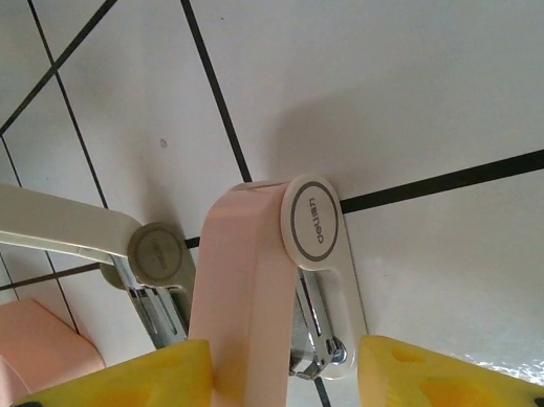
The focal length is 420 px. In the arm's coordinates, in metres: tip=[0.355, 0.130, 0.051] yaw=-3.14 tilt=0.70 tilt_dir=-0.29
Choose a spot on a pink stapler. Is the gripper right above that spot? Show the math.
Pink stapler: pixel (243, 297)
Where the gripper would land: (295, 350)
Gap right in the picture: about -0.011 m
Gap up in the picture: about 0.013 m
Picture right, in the arm's axes = (cos(yaw), sin(yaw)) = (cos(-3.14), sin(-3.14)) = (-1.000, -0.002)
Picture up, in the arm's axes = (-sin(yaw), cos(yaw)) = (0.002, -1.000)
Move = gap right * picture right + gap up * picture up = -0.011 * (-1.000, -0.002) + 0.013 * (0.002, -1.000) = (0.011, -0.013) m
Target = tip + move = (0.355, 0.130) + (0.011, -0.013) = (0.366, 0.117) m
Distance to move = sqrt(0.011^2 + (-0.013)^2) = 0.017 m
Lined up (within 0.02 m)? 0.017 < 0.02, so yes
